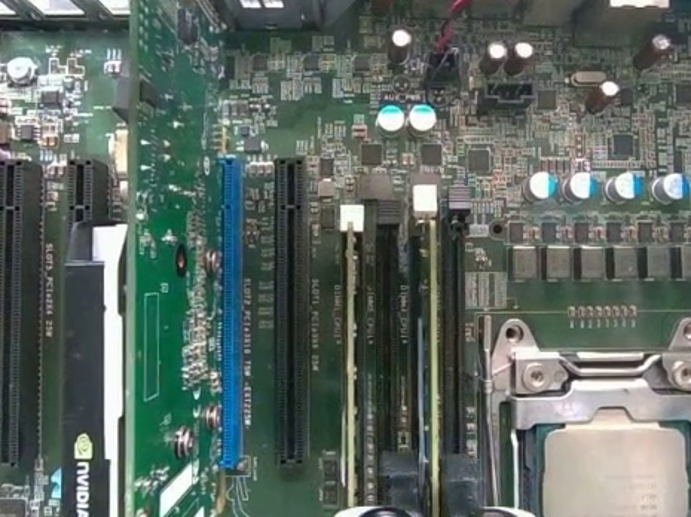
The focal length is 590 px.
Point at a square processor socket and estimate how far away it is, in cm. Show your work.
Location: (618, 468)
Edge pixels: (543, 472), (688, 479)
Apparent size = √((688 - 543)² + (479 - 472)²) = 145 px
Actual size ≈ 4.4 cm
Depth = focal length · actual size / apparent size = 590 · 4.4 / 145 = 17.9 cm
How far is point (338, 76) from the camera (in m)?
0.184
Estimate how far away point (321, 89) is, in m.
0.183
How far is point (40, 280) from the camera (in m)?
0.177
